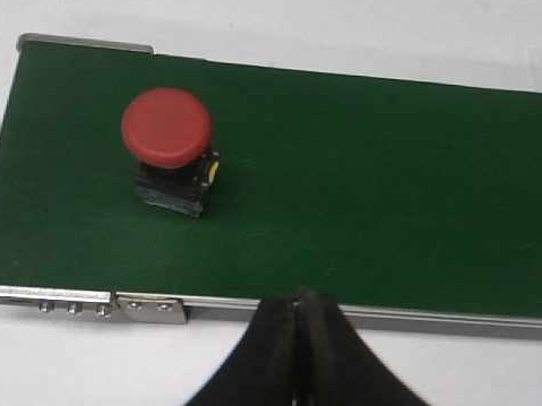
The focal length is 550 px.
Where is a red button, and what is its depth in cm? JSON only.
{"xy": [168, 122], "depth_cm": 24.4}
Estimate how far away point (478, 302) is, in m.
0.303
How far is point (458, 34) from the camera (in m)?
0.457
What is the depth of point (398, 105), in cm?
34.4
